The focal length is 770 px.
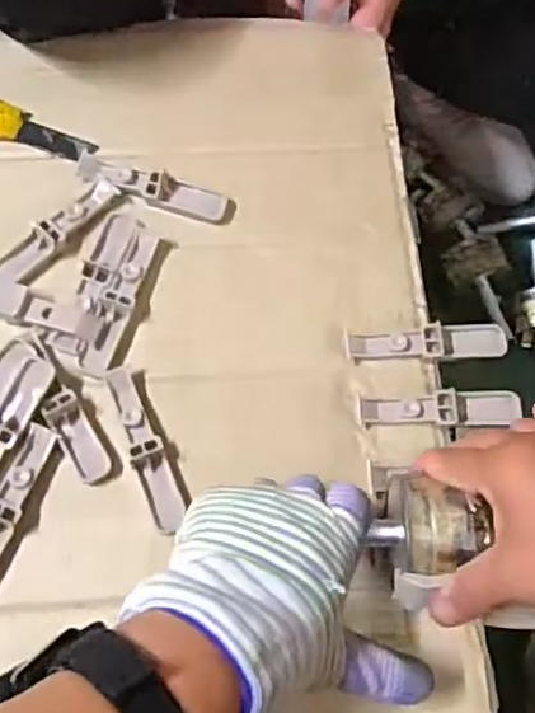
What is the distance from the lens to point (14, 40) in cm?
52.2

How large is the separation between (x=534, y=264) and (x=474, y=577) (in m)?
0.515

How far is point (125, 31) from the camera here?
1.817ft

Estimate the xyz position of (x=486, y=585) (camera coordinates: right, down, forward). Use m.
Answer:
(0.098, 0.103, 0.354)

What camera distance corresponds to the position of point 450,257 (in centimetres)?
77.2

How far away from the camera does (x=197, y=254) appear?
0.491 meters

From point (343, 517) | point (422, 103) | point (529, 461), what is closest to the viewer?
point (529, 461)

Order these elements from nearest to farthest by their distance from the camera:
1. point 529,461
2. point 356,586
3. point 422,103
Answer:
point 529,461, point 356,586, point 422,103

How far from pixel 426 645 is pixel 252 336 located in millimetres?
204

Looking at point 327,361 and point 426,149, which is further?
point 426,149

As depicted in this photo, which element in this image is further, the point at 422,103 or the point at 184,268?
the point at 422,103

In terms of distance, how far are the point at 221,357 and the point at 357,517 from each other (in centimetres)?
13.9

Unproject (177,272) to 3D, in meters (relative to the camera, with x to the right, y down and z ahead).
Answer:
(-0.058, -0.053, 0.486)

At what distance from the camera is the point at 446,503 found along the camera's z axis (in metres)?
0.392

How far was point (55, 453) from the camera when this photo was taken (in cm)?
43.2

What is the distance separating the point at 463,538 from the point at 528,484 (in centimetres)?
5.4

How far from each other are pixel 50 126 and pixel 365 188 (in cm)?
21.4

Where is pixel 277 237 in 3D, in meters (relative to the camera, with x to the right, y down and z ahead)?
(0.006, -0.077, 0.501)

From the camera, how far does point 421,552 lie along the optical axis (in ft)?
1.255

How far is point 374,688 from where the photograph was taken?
0.380 metres

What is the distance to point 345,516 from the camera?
0.388 meters

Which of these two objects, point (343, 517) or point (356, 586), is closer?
point (343, 517)

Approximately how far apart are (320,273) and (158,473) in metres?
0.164
